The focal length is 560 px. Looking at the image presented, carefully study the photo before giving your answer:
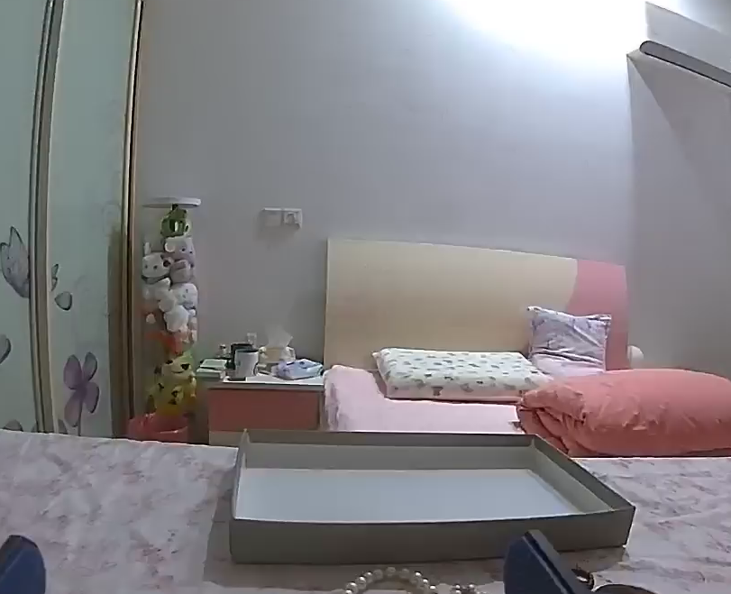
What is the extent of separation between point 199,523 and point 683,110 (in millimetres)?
3208

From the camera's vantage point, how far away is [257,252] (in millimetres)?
2378

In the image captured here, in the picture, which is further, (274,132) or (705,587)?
(274,132)

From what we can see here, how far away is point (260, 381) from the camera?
207.4 cm

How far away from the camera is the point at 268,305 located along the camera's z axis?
239.1 centimetres

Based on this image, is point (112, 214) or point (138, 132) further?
point (138, 132)

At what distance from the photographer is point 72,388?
1.680m

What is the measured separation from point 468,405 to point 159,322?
1264 millimetres

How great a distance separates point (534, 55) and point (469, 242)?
1.041 metres

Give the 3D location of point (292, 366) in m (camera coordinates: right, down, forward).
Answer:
(-0.295, 0.280, 2.219)

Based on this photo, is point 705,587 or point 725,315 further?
point 725,315

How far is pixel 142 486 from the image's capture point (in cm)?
44.9

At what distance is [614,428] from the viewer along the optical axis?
126.5 cm

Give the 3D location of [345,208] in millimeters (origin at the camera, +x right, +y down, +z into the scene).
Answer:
(-80, -388, 2417)

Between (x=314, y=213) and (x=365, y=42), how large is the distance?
859mm

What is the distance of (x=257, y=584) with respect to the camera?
0.317m

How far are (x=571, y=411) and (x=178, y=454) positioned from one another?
3.714ft

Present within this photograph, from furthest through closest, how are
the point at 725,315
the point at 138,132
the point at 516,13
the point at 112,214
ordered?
1. the point at 725,315
2. the point at 516,13
3. the point at 138,132
4. the point at 112,214

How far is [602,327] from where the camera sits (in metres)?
2.424

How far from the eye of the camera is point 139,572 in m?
0.310

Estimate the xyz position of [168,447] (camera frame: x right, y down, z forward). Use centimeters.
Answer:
(-21.2, 16.0, 55.4)

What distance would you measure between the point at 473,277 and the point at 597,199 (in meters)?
0.797

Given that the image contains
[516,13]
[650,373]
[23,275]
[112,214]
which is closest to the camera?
[23,275]
